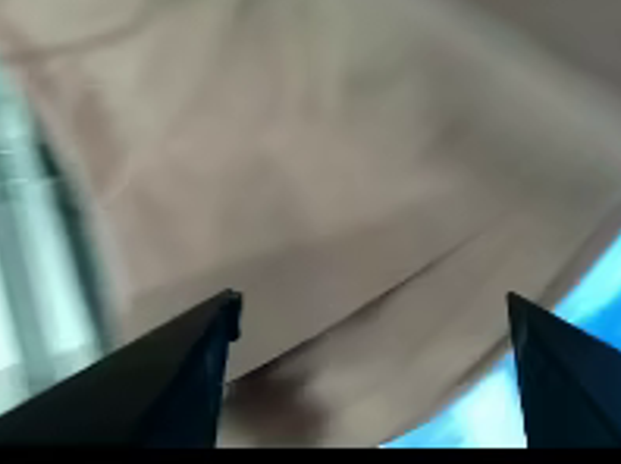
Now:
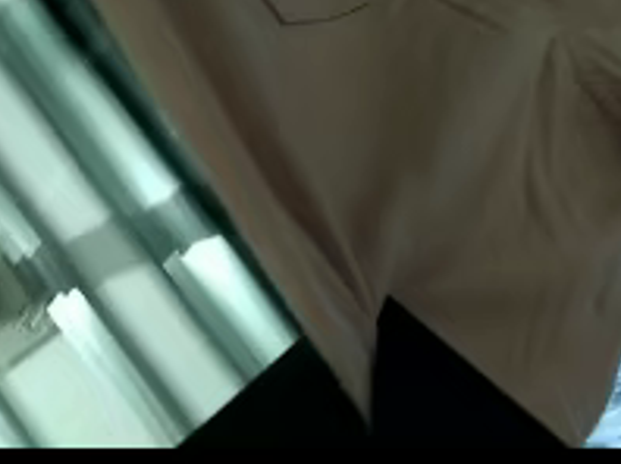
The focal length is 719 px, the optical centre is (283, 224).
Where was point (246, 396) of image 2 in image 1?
on the gripper
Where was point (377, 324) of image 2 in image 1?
on the gripper
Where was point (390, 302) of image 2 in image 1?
on the gripper
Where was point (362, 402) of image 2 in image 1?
on the gripper
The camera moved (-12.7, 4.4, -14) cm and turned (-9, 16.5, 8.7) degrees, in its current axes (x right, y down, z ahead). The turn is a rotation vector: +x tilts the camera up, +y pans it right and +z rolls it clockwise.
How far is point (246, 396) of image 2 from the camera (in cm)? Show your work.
Match in image 1: it moves with the camera, so can't triangulate
Estimated depth ≈ 11.4 cm
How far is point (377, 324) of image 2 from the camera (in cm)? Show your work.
Match in image 1: it moves with the camera, so can't triangulate
Estimated depth ≈ 14.6 cm
